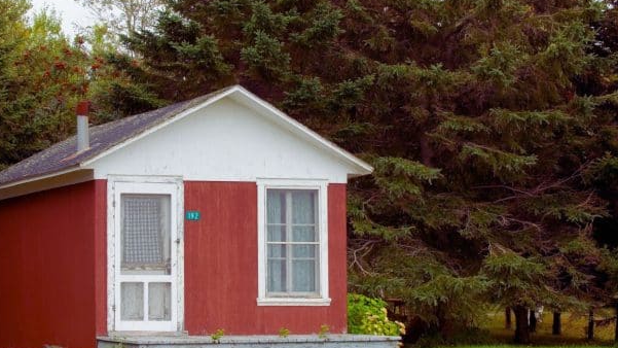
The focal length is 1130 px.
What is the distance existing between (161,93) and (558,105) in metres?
8.64

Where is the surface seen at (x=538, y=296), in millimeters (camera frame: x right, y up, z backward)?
(4418, -2348, -21856)

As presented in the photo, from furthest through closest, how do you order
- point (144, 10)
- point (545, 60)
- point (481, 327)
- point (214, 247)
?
point (144, 10)
point (481, 327)
point (545, 60)
point (214, 247)

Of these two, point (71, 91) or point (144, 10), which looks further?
point (144, 10)

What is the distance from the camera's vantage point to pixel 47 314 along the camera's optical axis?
1730cm

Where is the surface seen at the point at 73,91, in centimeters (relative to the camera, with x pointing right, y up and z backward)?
(-703, 247, -3357)

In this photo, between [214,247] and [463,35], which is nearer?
[214,247]

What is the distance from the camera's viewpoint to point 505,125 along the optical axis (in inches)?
887

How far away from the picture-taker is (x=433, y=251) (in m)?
23.0

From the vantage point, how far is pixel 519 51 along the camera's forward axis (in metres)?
23.2

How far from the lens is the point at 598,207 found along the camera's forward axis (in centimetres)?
2321

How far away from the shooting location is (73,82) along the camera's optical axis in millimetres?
32573

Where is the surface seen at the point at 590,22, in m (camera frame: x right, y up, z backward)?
(6.13, 3.30, -24.67)

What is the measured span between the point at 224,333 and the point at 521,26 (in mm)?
11038

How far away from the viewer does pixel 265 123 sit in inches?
660

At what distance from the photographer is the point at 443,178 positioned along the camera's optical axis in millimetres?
23519

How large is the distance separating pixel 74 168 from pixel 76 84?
1795 centimetres

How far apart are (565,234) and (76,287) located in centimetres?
1134

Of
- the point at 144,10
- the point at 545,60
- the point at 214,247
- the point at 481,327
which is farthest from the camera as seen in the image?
the point at 144,10

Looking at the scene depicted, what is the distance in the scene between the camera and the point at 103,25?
138ft

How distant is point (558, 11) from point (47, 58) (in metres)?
13.7

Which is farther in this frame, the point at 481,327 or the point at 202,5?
the point at 481,327

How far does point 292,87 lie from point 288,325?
27.8 ft
